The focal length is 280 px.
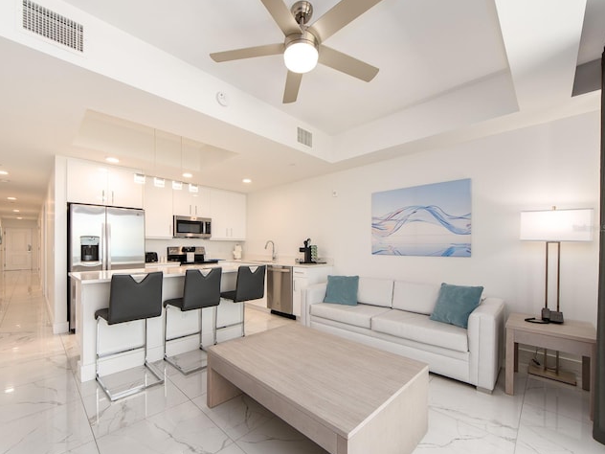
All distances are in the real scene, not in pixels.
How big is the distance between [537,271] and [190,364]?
370 cm

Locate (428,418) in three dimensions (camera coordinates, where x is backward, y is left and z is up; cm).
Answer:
(-198, -91, -138)

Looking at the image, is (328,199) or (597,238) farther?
(328,199)

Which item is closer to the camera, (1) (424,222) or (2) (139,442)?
(2) (139,442)

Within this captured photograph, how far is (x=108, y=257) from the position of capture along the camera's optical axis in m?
4.08

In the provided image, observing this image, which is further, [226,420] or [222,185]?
[222,185]

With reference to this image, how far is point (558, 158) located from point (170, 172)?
5178 mm

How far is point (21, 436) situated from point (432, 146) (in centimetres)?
452

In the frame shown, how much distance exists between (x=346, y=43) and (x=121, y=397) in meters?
3.42

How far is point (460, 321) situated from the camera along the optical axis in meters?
2.70

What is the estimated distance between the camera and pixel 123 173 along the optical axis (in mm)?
4331

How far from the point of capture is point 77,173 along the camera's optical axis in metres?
3.91

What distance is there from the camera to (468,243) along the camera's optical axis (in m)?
3.23

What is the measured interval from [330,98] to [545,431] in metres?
3.34

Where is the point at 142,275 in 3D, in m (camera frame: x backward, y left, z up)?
(-2.58, 1.50, -0.45)

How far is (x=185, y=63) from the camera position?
8.07 feet

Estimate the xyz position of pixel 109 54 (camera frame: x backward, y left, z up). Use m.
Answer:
(-2.02, 1.41, 1.27)

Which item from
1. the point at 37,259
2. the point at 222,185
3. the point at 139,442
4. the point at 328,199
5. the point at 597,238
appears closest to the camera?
the point at 139,442

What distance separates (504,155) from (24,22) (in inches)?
164

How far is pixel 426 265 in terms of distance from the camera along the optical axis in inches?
141

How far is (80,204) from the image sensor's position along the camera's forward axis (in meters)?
3.91

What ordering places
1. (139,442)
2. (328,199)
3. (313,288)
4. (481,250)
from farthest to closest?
(328,199) > (313,288) > (481,250) > (139,442)

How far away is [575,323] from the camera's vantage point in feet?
7.89
